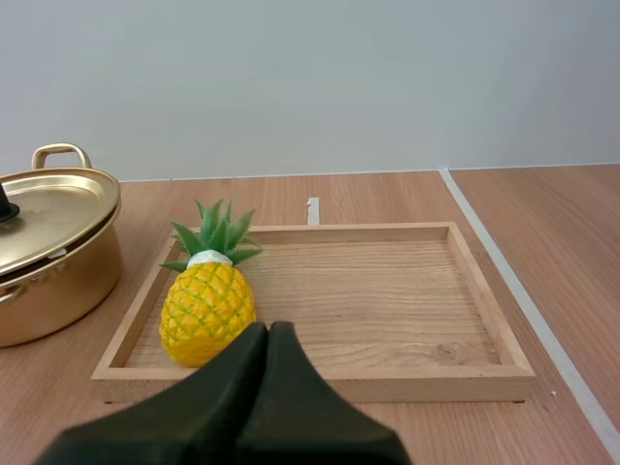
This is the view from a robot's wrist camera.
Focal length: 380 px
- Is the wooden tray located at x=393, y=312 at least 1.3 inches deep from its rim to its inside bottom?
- no
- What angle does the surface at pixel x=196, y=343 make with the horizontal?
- about 75 degrees
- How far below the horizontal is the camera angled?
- about 35 degrees
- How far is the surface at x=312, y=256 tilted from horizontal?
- about 1 degree
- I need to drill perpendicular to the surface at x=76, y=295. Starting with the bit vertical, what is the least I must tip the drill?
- about 79 degrees
